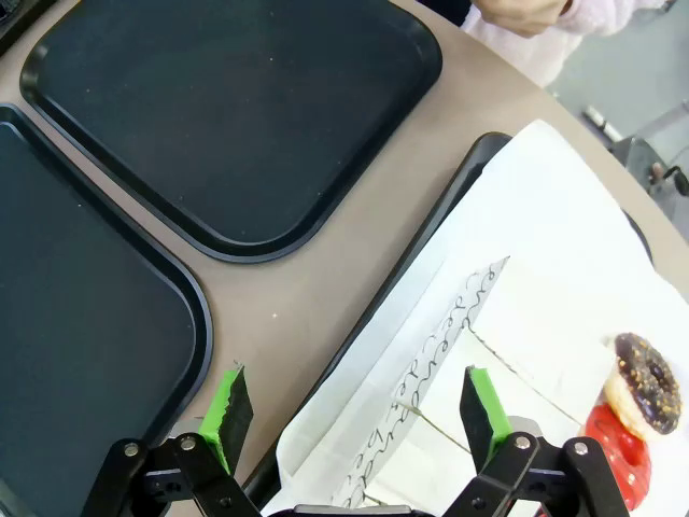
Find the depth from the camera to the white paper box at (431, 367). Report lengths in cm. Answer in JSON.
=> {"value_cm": 20.7}
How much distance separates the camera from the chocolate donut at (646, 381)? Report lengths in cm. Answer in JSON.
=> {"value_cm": 21.3}
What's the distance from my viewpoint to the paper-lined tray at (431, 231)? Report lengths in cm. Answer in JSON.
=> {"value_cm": 25.8}
